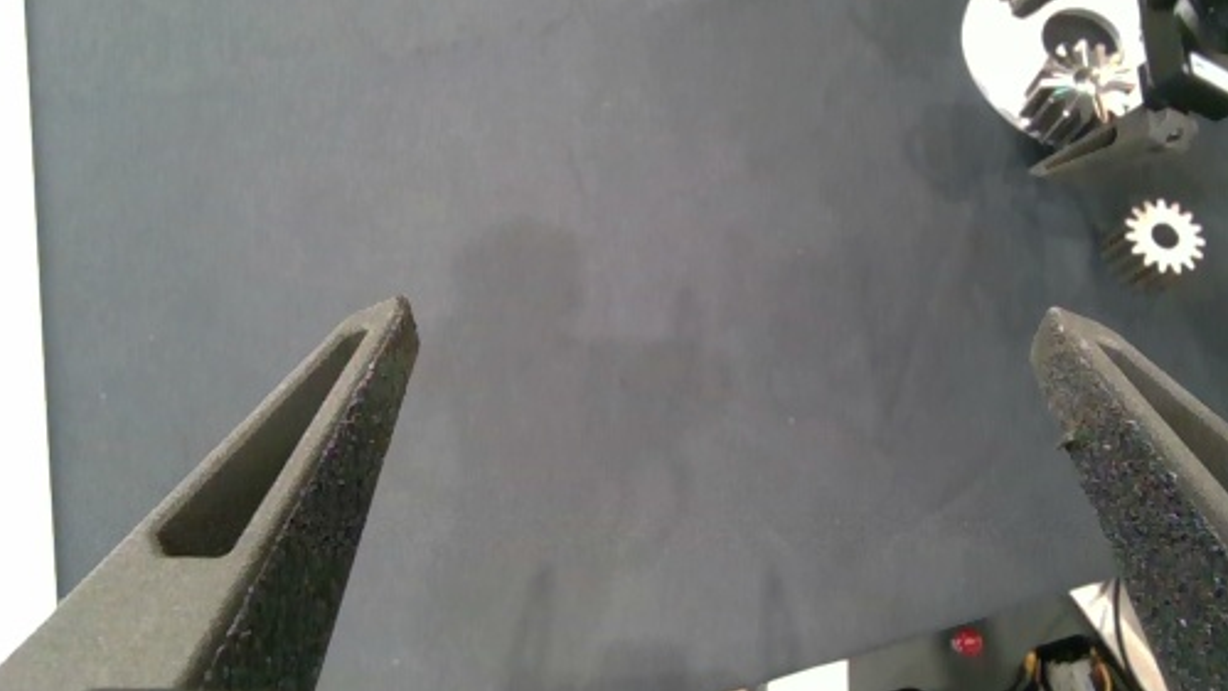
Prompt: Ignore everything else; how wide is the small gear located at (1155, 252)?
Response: 0.046 metres

